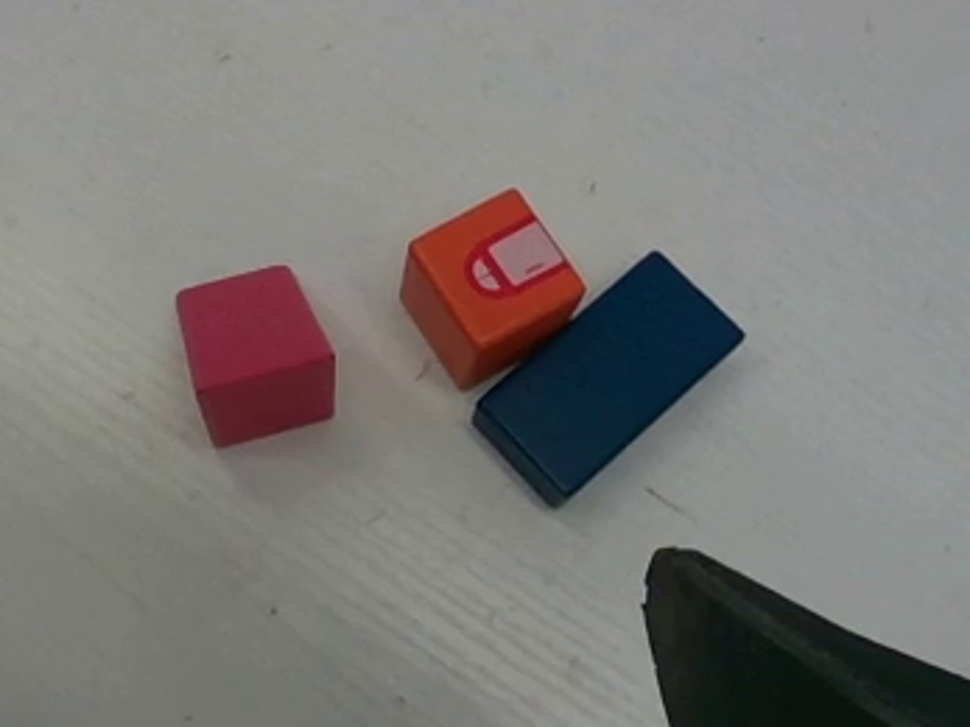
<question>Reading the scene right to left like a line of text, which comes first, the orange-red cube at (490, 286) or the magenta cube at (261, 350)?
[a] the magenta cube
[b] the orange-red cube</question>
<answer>[b]</answer>
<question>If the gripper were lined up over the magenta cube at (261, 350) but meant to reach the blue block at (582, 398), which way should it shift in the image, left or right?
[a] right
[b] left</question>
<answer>[a]</answer>
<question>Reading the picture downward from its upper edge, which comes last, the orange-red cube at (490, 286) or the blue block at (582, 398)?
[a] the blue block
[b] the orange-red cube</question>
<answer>[a]</answer>
